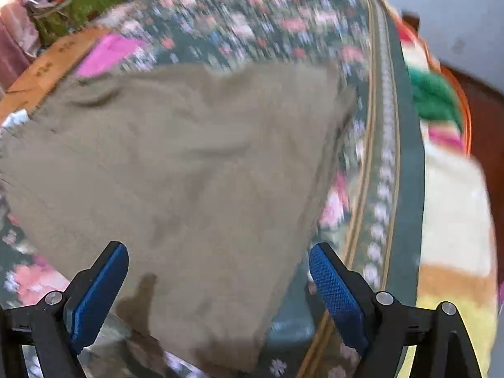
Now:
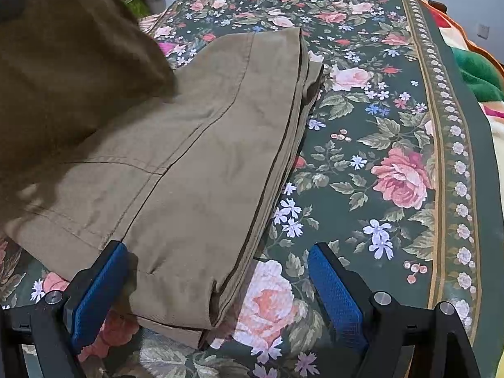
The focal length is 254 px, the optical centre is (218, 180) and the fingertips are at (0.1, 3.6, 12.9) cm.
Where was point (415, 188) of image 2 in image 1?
[333, 206]
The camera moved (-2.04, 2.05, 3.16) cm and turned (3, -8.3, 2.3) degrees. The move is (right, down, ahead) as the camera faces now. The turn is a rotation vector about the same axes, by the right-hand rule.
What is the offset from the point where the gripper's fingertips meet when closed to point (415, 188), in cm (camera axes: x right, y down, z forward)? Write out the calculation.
Match in image 1: (333, 206)
Lens distortion: too large to triangulate
Depth by eye ≈ 13.9 cm
Right of the camera ≈ 13.9 cm
Down from the camera ≈ 0.5 cm
Offset = (right, down, depth) - fingertips = (13.9, 0.5, 13.9) - (0.1, 3.6, 12.9) = (13.8, -3.1, 1.0) cm
Would closing now pinch that exact spot? no
